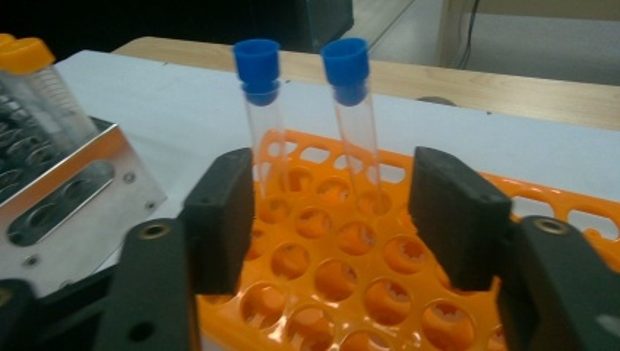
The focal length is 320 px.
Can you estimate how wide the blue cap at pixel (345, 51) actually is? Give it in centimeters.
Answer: Close to 1.4 cm.
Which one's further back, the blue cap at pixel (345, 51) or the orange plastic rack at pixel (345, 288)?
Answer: It's the orange plastic rack.
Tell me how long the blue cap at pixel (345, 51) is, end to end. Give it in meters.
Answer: 0.022 m end to end.
